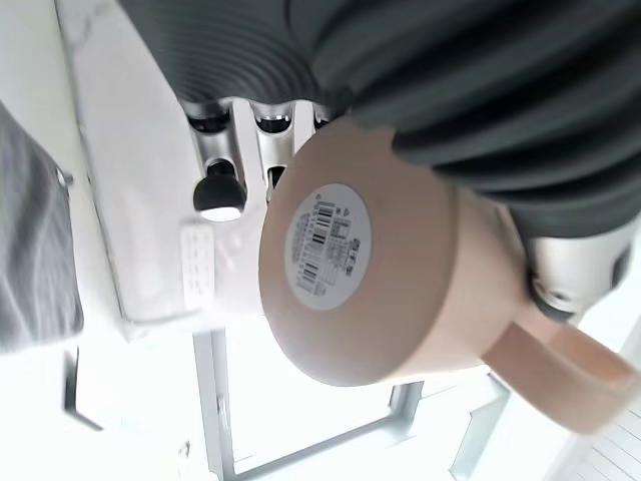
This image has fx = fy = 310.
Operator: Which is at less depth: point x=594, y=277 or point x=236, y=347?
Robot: point x=594, y=277
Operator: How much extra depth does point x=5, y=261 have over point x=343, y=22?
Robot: 17.6 centimetres
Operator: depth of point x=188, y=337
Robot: 74.8 centimetres
